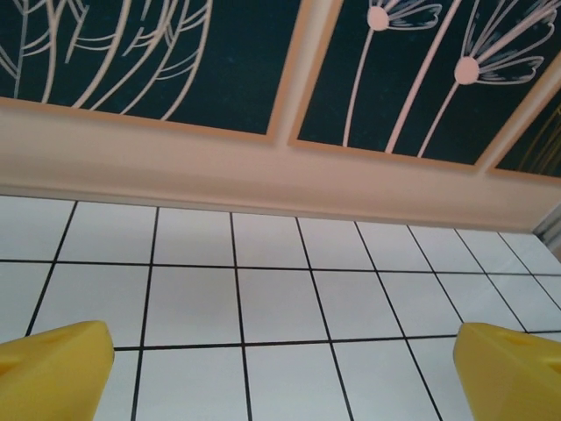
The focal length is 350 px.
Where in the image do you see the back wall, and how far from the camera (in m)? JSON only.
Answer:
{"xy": [263, 167], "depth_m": 0.496}

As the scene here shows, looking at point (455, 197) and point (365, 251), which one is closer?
point (365, 251)

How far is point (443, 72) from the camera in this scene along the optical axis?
1.439 ft

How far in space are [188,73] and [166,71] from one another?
0.024 meters

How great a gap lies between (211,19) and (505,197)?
0.583 metres

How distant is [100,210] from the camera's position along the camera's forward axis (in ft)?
1.452

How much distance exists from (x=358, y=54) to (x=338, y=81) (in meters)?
0.036

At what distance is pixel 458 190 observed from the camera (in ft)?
1.957

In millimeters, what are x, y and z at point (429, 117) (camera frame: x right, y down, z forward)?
(211, -132, 483)

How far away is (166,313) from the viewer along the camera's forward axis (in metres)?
0.365

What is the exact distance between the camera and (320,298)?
43.0 cm

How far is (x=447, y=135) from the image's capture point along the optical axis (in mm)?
509

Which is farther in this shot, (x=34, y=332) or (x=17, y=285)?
(x=17, y=285)

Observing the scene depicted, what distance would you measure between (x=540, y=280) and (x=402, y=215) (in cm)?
24.6

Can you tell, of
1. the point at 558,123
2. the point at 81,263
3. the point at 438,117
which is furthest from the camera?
the point at 558,123

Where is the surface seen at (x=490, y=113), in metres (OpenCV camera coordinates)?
(0.304, -0.142, 0.494)

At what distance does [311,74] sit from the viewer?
1.361 ft

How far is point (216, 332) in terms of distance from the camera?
364 mm
